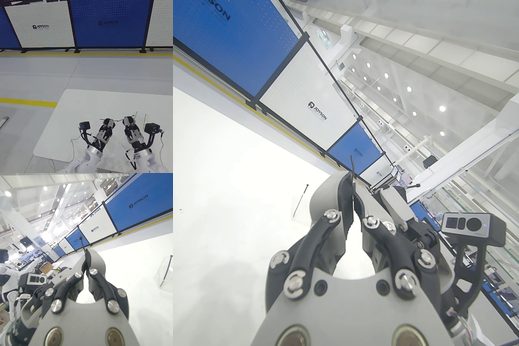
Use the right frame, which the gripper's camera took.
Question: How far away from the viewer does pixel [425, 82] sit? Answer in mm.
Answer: 3866 mm, roughly.

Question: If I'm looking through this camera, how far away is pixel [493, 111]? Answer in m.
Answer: It's about 2.789 m away.

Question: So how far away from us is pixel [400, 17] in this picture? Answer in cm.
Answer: Close to 372.5 cm.

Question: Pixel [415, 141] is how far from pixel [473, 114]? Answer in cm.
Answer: Straight line: 172.4 cm.

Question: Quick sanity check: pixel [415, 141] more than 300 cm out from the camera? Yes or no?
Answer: yes

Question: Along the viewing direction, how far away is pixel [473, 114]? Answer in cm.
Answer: Estimated at 320.8 cm.

